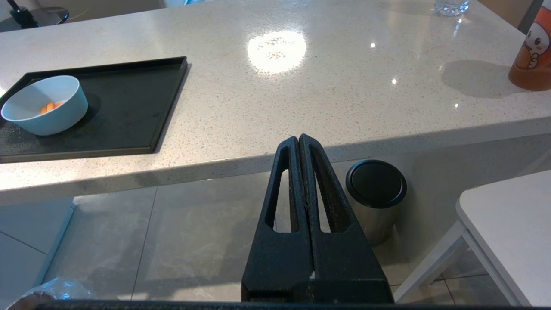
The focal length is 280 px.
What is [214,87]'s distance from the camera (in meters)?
0.495

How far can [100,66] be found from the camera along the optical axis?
21.98 inches

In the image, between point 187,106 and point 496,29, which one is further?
point 496,29

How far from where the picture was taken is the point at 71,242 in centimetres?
123.9

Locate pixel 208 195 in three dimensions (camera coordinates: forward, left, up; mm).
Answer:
(1321, 330, -181)

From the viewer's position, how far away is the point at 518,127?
38.4 centimetres

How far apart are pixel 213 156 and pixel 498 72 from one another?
1.551ft

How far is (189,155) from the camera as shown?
0.394 metres

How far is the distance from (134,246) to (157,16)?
3.111 ft

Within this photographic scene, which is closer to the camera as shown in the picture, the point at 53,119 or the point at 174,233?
the point at 53,119

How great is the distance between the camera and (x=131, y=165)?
39.2 centimetres

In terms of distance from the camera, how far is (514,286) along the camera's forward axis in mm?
355

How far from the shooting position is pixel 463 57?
0.474m

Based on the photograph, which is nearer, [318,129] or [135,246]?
[318,129]

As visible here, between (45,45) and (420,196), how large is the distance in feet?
3.758

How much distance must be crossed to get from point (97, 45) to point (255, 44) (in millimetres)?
397

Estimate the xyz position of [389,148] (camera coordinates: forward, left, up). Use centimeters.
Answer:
(39.0, -15.8, 1.3)

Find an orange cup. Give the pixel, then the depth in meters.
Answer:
[531, 55], 0.386 meters
